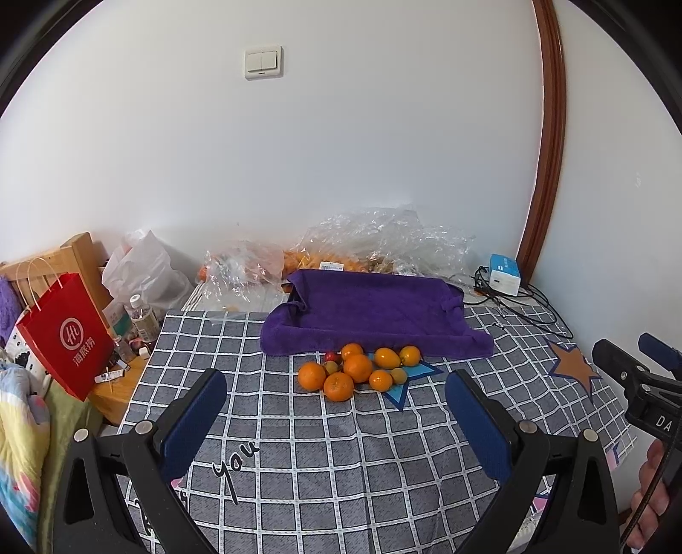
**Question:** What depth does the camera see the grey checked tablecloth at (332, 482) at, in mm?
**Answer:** Estimated at 237 mm.

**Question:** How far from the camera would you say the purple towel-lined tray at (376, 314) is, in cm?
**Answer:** That's 50.3 cm.

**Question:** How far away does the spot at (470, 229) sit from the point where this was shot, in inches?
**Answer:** Approximately 26.8 in.

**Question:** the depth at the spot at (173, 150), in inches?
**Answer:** Close to 19.7 in.

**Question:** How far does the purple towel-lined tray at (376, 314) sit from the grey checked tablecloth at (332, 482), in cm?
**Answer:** It's about 32.5 cm.

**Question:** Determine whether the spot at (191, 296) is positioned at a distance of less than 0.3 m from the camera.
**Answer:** no

